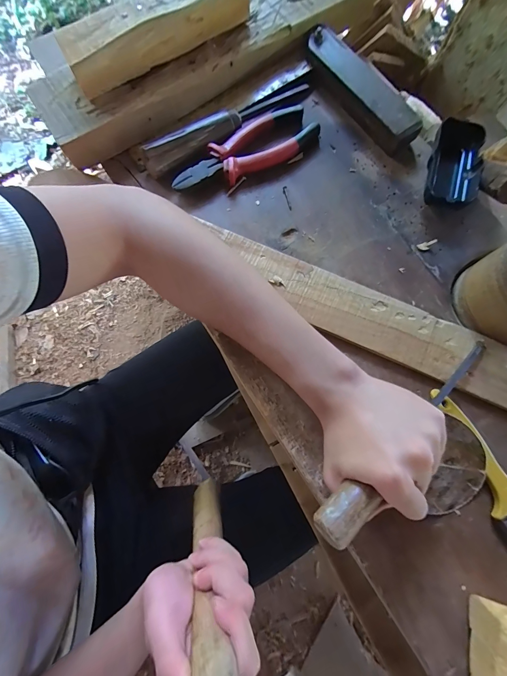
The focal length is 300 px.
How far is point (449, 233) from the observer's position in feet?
1.115

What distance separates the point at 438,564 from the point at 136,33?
597mm

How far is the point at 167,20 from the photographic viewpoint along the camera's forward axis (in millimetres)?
322

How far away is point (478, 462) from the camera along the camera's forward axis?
274 mm

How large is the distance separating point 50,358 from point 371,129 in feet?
3.877

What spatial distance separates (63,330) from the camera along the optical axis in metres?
1.120

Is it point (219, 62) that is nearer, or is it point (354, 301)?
point (354, 301)

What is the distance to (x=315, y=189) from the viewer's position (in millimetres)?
352

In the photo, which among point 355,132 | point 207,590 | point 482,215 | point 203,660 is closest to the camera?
point 203,660

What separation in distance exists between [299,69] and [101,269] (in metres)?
0.367

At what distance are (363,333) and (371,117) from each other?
0.895 ft

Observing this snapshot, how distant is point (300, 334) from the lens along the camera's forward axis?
26.2 centimetres

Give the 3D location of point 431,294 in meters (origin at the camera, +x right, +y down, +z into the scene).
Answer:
(0.194, -0.048, 0.325)

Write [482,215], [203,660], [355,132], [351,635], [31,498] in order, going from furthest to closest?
1. [351,635]
2. [355,132]
3. [482,215]
4. [31,498]
5. [203,660]

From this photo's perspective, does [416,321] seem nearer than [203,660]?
No

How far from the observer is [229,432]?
998mm

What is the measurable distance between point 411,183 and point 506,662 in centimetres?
44.0

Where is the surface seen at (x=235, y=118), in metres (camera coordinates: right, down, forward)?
(-0.021, -0.261, 0.354)

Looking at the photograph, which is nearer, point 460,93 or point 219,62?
point 219,62

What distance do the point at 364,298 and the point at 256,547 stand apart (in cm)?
44.7

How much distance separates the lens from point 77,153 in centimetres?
34.3

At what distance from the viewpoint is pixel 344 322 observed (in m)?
0.308

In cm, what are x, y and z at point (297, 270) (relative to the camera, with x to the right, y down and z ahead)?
(4.7, -7.3, 32.1)
